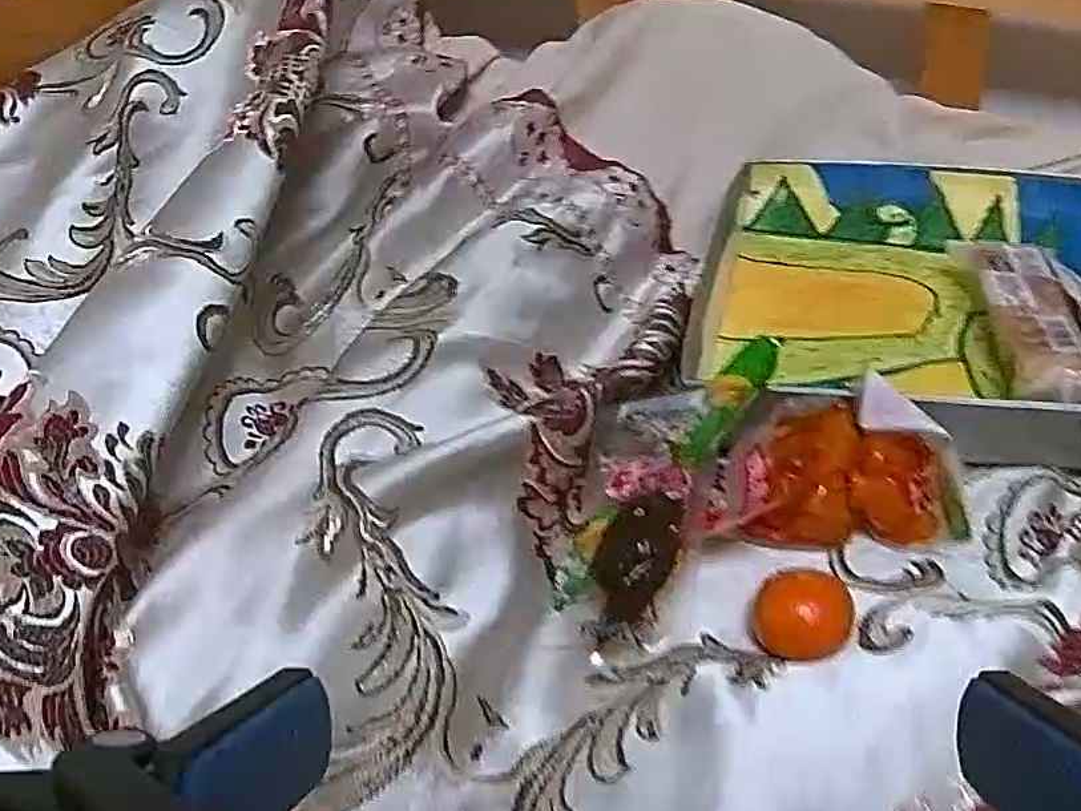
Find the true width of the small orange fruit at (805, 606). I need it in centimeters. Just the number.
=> 3.4
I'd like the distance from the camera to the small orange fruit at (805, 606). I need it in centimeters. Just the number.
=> 31.8
